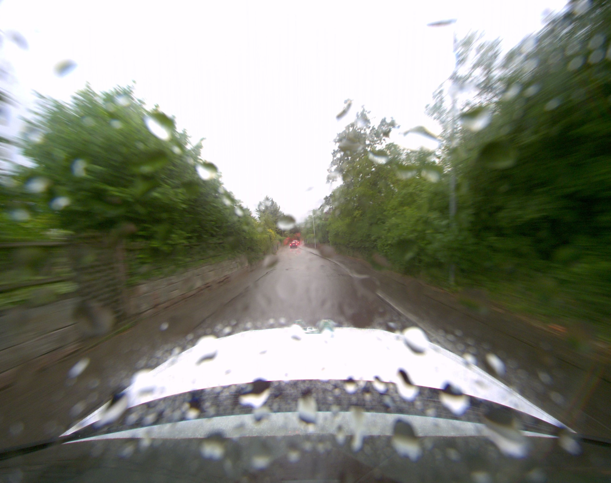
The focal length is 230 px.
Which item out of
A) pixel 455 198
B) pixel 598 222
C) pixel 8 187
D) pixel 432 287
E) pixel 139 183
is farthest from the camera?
pixel 432 287

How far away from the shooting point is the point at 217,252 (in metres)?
8.49

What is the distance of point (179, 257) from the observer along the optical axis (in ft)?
19.8

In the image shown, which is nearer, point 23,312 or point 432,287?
point 23,312

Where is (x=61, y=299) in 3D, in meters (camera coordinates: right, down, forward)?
(-3.30, 0.77, 3.04)

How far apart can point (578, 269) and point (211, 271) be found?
8.37 metres

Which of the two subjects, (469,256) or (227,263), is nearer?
(469,256)

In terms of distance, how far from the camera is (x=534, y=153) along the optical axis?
3268 mm

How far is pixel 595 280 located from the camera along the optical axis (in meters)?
2.97

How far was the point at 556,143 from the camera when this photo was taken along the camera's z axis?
2844mm

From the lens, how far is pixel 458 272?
5.20m

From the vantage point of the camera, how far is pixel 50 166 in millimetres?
4896

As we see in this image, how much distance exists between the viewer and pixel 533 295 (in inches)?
146

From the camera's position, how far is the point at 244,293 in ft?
22.4

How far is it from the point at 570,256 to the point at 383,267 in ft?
23.1

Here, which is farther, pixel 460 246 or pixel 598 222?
pixel 460 246

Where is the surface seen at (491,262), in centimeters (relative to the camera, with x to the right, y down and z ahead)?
(376, 45, 472)

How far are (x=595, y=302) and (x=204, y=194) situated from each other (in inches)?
323

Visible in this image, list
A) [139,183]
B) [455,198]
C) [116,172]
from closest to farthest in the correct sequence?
1. [116,172]
2. [139,183]
3. [455,198]

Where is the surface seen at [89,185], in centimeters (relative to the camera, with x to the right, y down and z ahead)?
(-397, -97, 412)

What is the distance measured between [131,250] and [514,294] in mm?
7183

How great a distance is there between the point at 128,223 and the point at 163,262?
1.12 meters

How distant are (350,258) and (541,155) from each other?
12998 millimetres
